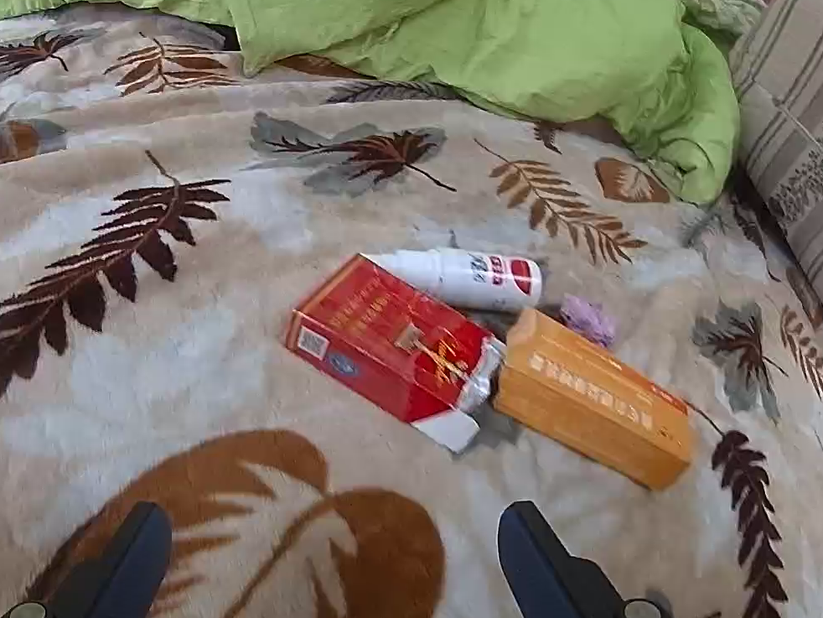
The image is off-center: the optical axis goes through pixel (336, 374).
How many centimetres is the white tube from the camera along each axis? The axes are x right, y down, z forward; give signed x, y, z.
[6.7, -4.5, 24.6]

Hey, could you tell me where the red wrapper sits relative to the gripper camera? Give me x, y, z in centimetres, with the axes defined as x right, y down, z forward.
[2.1, -1.3, 21.2]

